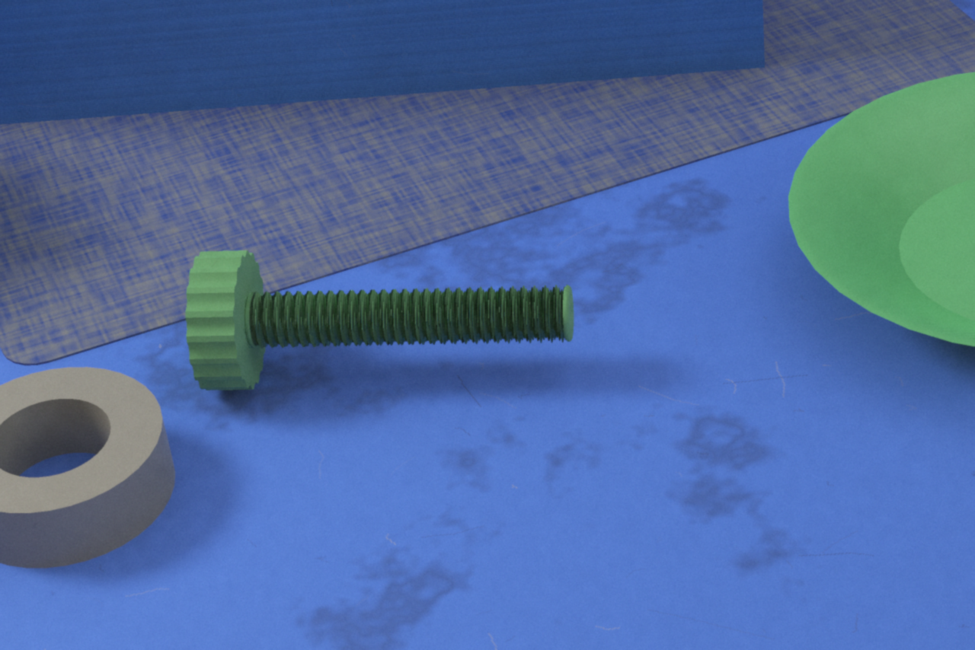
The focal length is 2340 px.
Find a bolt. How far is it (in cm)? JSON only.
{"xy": [262, 320], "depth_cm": 63.7}
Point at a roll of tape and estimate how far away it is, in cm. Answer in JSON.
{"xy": [91, 491], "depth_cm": 59.2}
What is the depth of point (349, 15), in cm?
74.8
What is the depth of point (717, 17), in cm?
74.6
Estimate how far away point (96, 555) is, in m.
0.600
